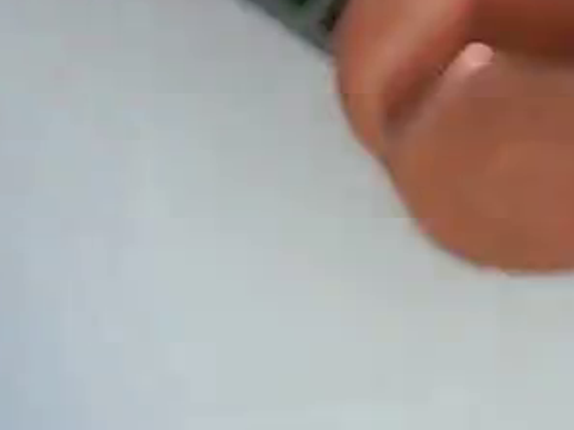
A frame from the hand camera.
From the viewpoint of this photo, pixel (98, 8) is 12.1 inches away.
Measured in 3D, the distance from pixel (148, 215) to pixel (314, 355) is 2.9 inches.
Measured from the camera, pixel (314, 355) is 11.5 inches away.
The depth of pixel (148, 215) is 11.7 inches.
